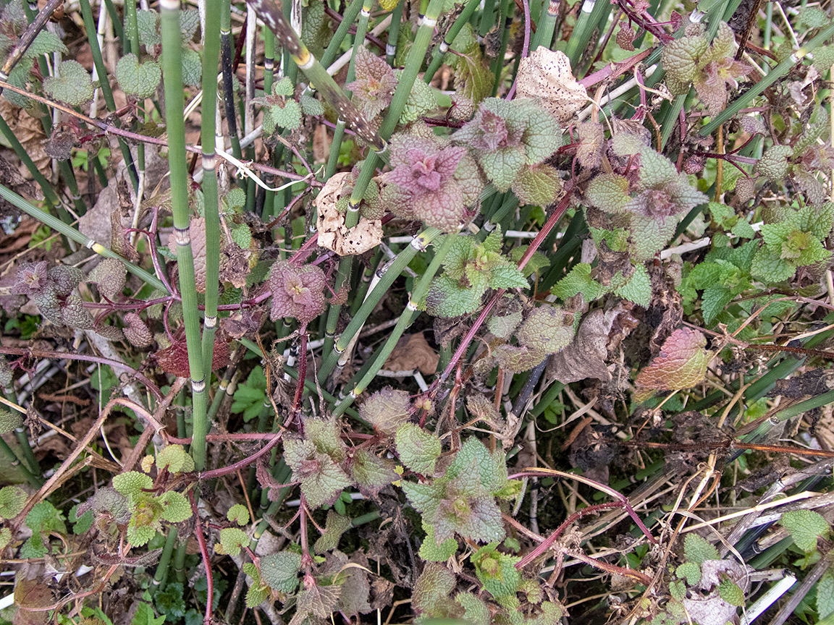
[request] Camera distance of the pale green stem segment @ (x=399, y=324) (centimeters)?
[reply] ~26.4 cm.
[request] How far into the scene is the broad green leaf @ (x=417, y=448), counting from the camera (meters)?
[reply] ~0.258 m.
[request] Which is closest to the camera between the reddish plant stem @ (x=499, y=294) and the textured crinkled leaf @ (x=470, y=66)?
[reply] The reddish plant stem.
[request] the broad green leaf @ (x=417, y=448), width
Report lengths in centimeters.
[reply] ~2.0 cm.
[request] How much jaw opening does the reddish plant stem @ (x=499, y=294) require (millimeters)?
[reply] ~3 mm.
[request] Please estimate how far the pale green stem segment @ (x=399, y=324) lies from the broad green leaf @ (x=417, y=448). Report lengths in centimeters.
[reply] ~4.4 cm.
